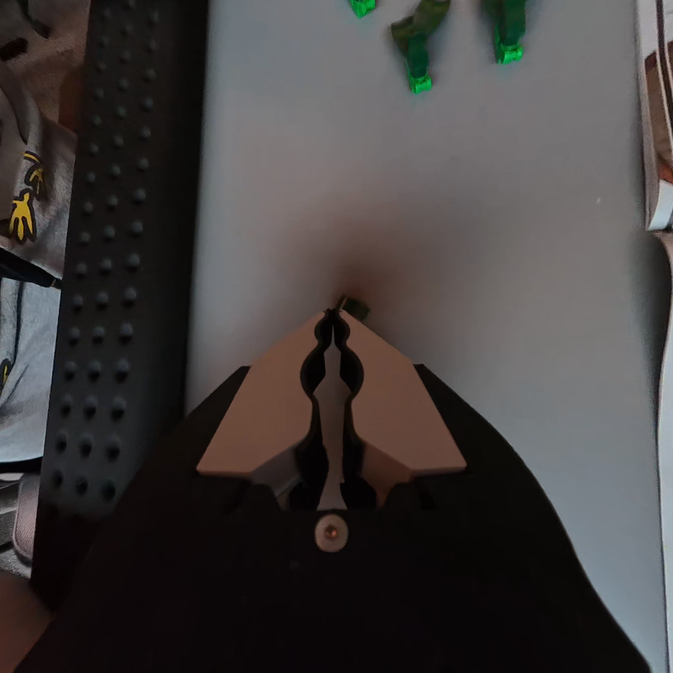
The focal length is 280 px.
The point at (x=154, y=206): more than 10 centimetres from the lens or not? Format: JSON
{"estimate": true}

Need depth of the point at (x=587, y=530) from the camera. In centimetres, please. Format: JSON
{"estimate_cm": 11.5}

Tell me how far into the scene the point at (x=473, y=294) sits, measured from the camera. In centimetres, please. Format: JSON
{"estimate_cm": 13.7}

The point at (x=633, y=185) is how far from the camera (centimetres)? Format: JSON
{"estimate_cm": 12.3}

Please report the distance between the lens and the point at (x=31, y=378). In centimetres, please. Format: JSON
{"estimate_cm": 22.8}

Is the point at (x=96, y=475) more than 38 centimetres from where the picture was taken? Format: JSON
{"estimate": false}

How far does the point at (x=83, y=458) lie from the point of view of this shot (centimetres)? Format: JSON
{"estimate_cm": 16.8}

